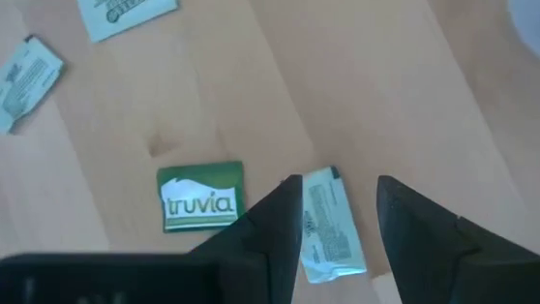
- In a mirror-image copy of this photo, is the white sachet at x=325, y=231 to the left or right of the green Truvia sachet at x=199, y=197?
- left
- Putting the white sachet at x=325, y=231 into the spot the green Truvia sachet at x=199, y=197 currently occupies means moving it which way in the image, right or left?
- left
